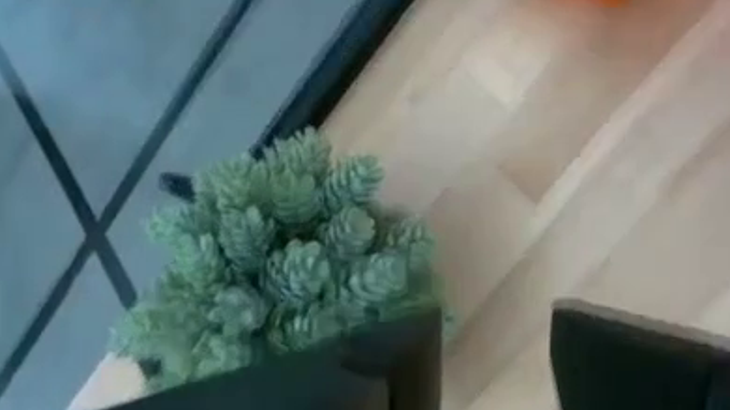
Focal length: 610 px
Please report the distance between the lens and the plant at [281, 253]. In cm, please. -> About 23 cm
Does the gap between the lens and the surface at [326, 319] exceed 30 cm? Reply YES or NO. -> NO
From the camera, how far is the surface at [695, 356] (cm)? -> About 7 cm
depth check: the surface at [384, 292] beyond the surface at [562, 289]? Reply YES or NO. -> NO
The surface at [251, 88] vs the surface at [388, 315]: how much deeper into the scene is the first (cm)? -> About 128 cm
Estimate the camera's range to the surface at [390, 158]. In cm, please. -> About 35 cm
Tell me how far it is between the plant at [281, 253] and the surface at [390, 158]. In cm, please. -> About 14 cm
